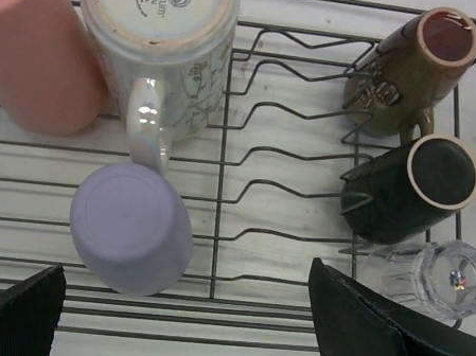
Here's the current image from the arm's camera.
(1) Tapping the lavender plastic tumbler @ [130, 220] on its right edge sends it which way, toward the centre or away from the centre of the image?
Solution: away from the centre
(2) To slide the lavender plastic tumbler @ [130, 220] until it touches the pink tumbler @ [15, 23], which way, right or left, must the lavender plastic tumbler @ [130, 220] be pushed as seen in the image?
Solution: left
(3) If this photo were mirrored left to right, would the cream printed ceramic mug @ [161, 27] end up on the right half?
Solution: yes
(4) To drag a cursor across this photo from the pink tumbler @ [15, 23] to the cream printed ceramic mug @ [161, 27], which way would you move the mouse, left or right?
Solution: right
